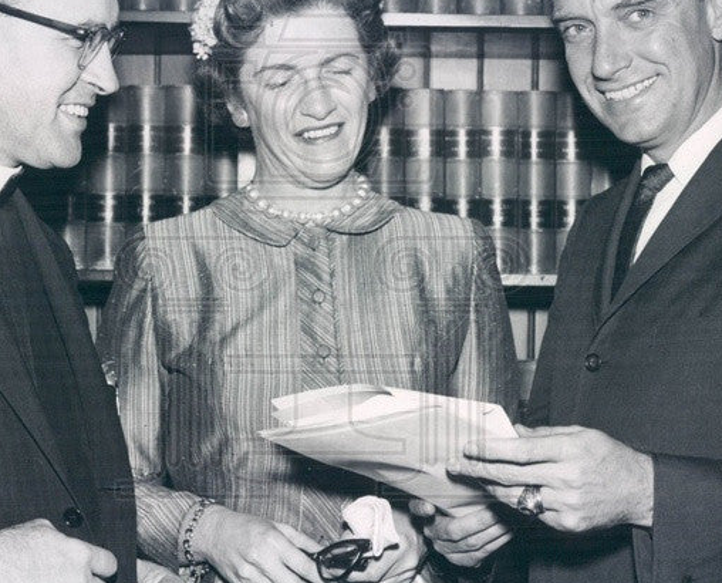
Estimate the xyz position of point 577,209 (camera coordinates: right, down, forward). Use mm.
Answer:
(384, -145, 2362)

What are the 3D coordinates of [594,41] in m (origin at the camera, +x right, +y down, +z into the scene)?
(0.37, -0.40, 2.11)

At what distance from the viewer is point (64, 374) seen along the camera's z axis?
1997mm

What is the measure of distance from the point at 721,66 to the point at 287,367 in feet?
2.73

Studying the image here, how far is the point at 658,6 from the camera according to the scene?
6.87 ft

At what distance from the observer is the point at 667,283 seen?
6.48 feet

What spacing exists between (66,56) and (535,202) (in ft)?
2.80

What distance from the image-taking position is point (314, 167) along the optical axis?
2.14m

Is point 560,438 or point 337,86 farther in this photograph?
point 337,86

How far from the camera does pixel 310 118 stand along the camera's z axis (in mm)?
2116

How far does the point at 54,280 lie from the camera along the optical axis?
2067mm

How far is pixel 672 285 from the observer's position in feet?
6.48

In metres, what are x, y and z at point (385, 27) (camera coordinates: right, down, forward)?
(0.04, -0.45, 2.26)

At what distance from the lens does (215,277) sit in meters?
2.10

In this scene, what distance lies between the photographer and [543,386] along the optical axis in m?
2.11

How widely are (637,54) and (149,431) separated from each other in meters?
0.96

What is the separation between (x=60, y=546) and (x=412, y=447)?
1.79ft

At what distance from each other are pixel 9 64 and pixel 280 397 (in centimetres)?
65

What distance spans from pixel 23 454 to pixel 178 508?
0.26m

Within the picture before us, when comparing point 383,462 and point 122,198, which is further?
point 122,198

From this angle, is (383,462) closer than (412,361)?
Yes
